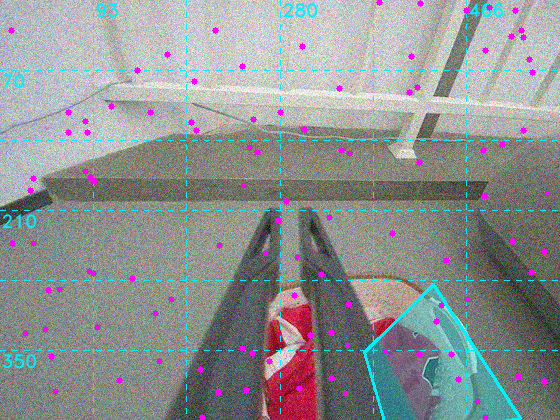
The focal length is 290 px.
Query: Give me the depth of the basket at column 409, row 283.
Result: 465 mm
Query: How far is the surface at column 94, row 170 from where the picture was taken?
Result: 733 mm
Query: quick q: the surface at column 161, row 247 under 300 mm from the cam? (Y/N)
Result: N
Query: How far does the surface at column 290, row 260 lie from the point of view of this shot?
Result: 638 mm
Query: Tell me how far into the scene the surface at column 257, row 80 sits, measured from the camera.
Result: 953 mm
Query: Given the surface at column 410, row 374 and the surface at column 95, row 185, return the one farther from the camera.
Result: The surface at column 95, row 185
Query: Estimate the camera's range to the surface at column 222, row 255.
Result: 652 mm
